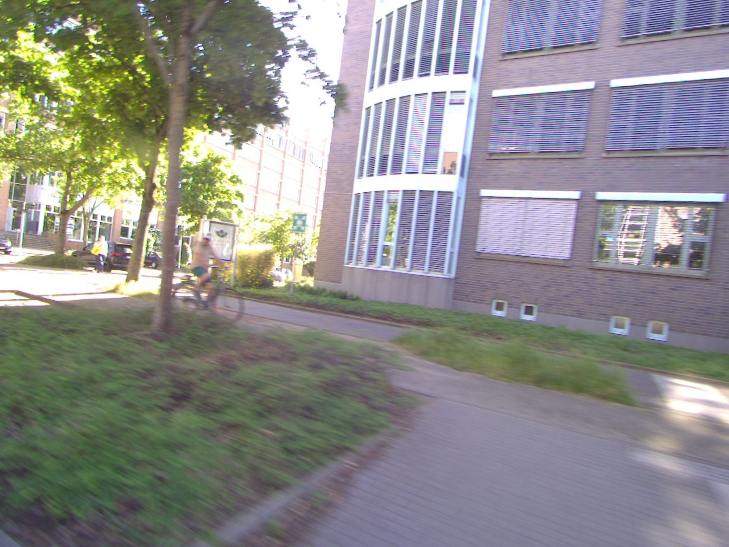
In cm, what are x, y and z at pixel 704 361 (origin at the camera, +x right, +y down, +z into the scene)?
(784, 197, 1081)

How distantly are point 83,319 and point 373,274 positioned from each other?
1331 centimetres

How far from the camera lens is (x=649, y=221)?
14.8 meters

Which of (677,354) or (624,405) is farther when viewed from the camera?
(677,354)

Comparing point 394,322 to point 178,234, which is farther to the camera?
point 394,322

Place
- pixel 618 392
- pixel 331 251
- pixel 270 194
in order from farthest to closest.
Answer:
1. pixel 270 194
2. pixel 331 251
3. pixel 618 392

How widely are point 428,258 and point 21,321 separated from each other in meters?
13.5

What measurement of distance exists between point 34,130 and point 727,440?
2388cm

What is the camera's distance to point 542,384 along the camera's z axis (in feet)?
22.3

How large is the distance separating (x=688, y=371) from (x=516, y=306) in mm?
7074

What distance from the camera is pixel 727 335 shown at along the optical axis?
13641mm

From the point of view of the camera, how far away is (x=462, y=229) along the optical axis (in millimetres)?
17270

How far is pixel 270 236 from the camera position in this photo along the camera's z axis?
3377 centimetres

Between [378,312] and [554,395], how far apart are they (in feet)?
21.4

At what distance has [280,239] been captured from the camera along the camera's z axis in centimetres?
3481

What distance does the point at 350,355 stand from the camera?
4.95 metres

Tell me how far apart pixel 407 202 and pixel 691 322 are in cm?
970

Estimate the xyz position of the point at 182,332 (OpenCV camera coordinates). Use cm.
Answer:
(-239, 75, 577)

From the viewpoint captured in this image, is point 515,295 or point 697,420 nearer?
point 697,420

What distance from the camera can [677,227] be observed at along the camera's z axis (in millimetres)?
14502

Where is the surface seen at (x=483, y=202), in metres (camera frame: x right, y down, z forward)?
(4.36, -2.52, 16.92)

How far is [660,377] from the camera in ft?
29.3

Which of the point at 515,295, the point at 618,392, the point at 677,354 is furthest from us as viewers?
the point at 515,295
